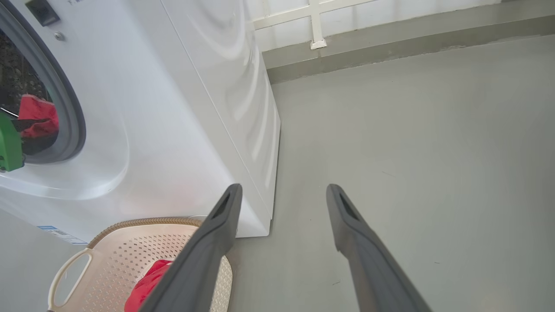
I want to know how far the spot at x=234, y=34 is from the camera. 40.0 cm
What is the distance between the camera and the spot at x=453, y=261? 37.1 cm
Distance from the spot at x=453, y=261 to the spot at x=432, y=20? 108.9 cm
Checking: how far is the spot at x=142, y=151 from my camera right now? 28.7 cm
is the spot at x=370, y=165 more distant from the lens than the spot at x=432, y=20 Nope
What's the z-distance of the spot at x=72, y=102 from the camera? 25.5 cm
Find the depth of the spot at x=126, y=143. 28.0 cm
